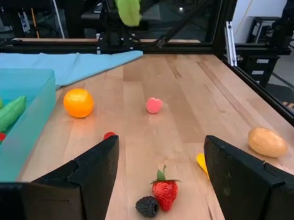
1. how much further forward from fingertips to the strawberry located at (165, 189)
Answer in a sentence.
The axial distance from the jaws to the strawberry located at (165, 189) is 0.099 meters.
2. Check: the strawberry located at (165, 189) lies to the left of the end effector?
no
